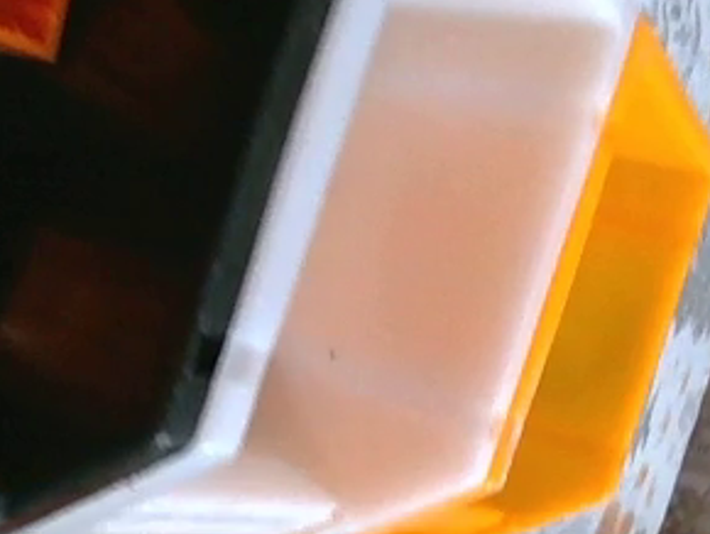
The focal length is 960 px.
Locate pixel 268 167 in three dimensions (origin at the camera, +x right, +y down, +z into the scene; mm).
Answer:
(-15, -16, 164)

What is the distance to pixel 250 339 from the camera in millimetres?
168

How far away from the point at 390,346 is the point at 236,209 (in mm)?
123

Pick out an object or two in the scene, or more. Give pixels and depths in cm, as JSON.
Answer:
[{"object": "white bin", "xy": [419, 233], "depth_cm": 27.7}]

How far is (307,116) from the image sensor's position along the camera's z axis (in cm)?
16.8

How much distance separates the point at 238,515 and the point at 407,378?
0.063m

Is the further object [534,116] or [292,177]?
[534,116]

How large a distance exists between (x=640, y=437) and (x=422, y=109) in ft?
1.376

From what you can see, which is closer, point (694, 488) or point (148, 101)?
point (148, 101)

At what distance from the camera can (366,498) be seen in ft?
0.874

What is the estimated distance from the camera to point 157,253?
16.3 cm

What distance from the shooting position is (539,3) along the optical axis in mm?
264

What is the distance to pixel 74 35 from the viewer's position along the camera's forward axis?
0.614 ft

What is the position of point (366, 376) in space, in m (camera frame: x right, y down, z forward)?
(0.003, 0.032, 0.275)

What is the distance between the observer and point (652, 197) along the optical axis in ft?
1.196

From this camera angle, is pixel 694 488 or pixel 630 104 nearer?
pixel 630 104

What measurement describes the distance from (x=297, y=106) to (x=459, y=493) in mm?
135

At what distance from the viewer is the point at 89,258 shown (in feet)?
0.562
